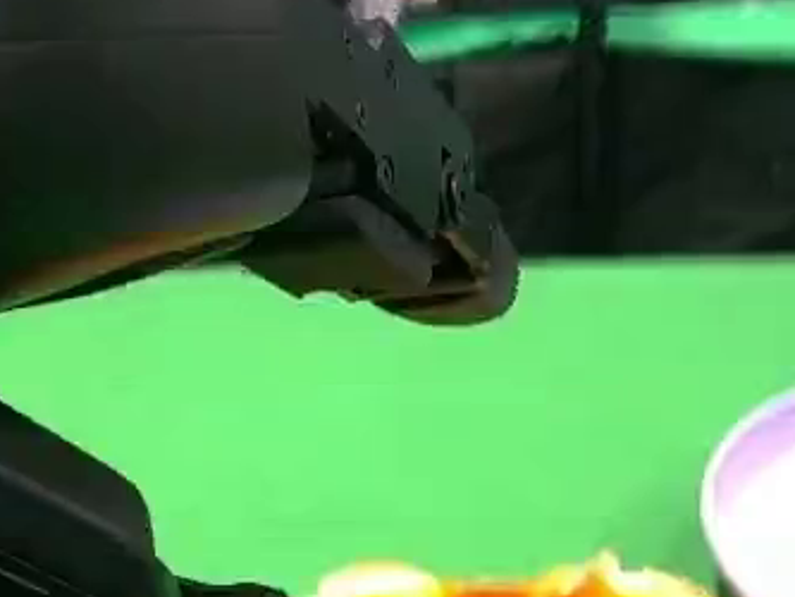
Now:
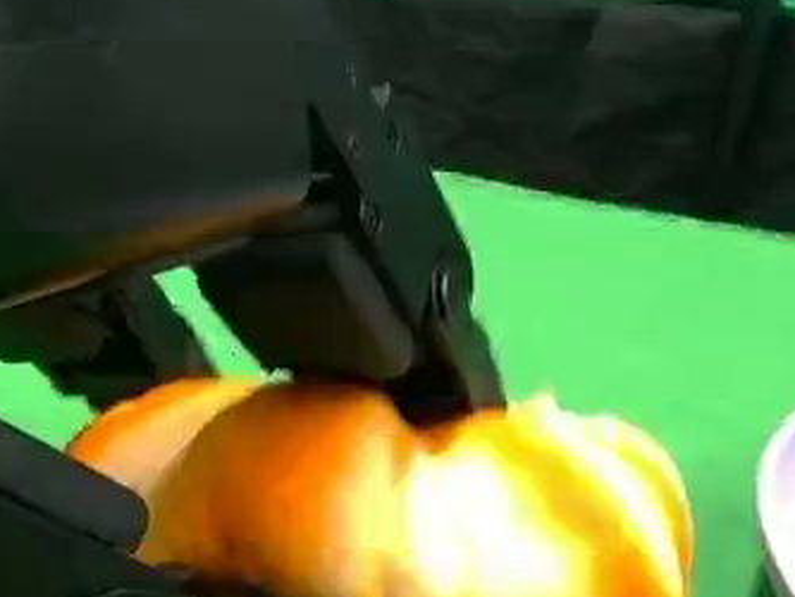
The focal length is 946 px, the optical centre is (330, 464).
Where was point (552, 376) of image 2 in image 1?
[509, 442]
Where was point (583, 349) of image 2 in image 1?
[526, 411]
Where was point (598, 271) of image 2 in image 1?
[516, 331]
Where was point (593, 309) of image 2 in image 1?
[523, 370]
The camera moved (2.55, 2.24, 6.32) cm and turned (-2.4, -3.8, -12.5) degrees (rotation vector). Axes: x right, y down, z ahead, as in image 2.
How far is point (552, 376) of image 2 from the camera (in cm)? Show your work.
Match in image 1: (509, 442)
Lens distortion: small
Without the rotation = (509, 442) rotated by (2.4, 3.8, 12.5) degrees = (580, 449)
Disparity in y = 449 − 376 = 73 px
Pixels from centre = 449 − 464 = -15 px
Depth = (focal length × move down − pixels from centre × move ahead) / disparity = (946 × 2.24 − (-15) × 6.32) / 73 = (2119.04 − (-94.8)) / 73 = 2213.84 / 73 = 30.3 cm
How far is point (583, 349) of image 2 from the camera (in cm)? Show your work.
Match in image 1: (526, 411)
Lens distortion: small
Without the rotation = (526, 411) rotated by (2.4, 3.8, 12.5) degrees = (604, 422)
Disparity in y = 422 − 349 = 73 px
Pixels from centre = 422 − 464 = -42 px
Depth = (focal length × move down − pixels from centre × move ahead) / disparity = (946 × 2.24 − (-42) × 6.32) / 73 = (2119.04 − (-265.44)) / 73 = 2384.48 / 73 = 32.7 cm
